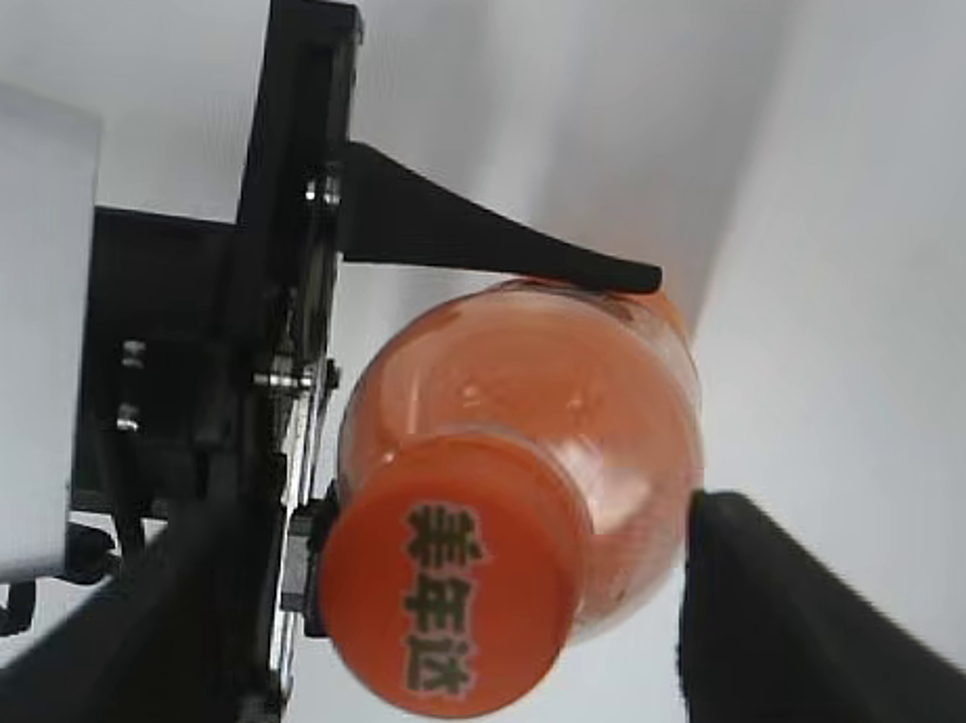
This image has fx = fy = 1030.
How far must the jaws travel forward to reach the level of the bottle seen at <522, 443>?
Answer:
11 mm.
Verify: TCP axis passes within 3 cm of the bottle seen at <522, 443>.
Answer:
Yes.
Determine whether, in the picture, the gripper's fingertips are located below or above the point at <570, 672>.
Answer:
Above.
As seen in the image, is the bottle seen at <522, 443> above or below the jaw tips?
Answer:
Above.
